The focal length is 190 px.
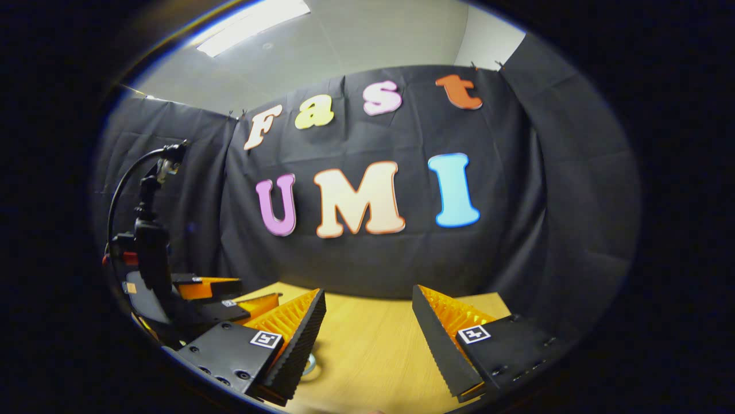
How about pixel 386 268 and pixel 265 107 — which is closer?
pixel 386 268

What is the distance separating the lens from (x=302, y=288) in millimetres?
823

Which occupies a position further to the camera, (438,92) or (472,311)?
(438,92)

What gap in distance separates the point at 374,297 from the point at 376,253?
0.789 feet

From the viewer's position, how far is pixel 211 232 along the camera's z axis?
82.5 cm

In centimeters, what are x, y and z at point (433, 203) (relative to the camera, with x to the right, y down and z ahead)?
(25.0, -3.8, 66.7)

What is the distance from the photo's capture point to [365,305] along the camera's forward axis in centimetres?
68.1

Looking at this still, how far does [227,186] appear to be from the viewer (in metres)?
0.927

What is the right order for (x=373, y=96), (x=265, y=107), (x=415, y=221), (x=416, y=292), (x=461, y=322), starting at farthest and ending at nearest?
1. (x=265, y=107)
2. (x=373, y=96)
3. (x=415, y=221)
4. (x=416, y=292)
5. (x=461, y=322)

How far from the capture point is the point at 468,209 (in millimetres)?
629

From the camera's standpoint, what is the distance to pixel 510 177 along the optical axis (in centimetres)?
58.3

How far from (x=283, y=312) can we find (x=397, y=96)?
99.5 cm

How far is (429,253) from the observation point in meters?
0.659

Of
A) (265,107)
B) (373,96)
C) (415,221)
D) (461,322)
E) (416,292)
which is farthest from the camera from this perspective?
(265,107)

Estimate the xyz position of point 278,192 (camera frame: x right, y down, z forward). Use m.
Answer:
(-0.437, -0.107, 0.825)

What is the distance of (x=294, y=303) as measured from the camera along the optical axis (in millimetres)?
113

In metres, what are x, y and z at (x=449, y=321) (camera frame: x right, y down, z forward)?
(0.049, 0.075, 0.085)

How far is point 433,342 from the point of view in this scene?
3.02 inches

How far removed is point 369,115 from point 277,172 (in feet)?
1.822

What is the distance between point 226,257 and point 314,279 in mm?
679

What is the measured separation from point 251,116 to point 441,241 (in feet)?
4.977

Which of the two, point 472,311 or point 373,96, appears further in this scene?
point 373,96

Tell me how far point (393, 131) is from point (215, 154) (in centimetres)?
116.4
